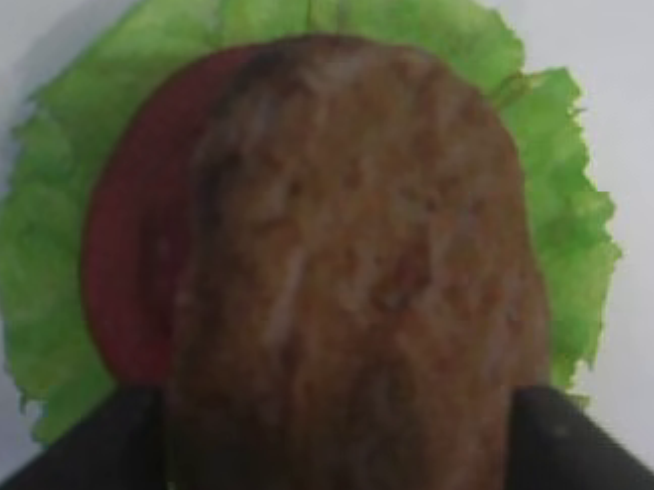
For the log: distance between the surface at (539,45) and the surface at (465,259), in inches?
Around 4.3 inches, point to point.

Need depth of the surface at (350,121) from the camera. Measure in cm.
Close to 11.5 centimetres.

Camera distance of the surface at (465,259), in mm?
Roughly 121 millimetres from the viewpoint.

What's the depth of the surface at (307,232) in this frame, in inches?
It's 4.3 inches away.

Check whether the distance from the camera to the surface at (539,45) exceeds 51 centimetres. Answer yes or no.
no

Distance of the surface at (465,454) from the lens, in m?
Somewhere near 0.119 metres.

